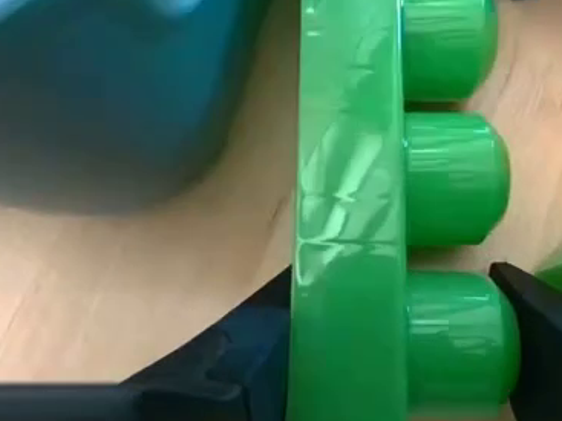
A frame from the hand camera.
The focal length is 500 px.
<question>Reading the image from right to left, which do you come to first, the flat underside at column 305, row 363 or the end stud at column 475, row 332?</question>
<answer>the end stud</answer>
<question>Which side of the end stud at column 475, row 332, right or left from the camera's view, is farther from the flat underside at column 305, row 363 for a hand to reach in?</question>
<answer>right</answer>
